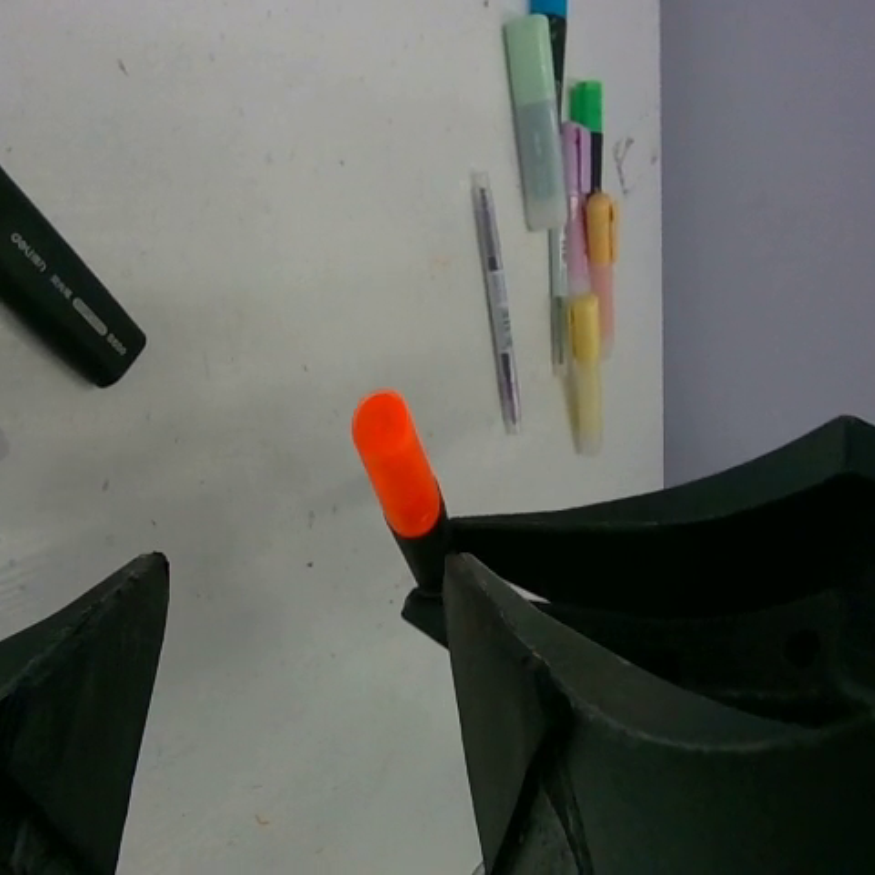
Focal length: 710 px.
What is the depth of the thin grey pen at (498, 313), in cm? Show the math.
Actual span ≈ 15.6 cm
Edges: (479, 171), (515, 433)
Span in pixels = √((515 − 479)² + (433 − 171)²) = 264 px
Distance from the camera = focal length × actual span ÷ span in pixels = 710 × 15.6 ÷ 264 = 42.0 cm
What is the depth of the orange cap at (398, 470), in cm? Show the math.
Actual span ≈ 4.0 cm
Edges: (370, 396), (423, 534)
Span in pixels = √((423 − 370)² + (534 − 396)²) = 148 px
Distance from the camera = focal length × actual span ÷ span in pixels = 710 × 4.0 ÷ 148 = 19.2 cm
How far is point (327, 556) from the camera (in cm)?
32.2
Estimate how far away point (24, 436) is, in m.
0.21
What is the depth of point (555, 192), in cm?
42.4
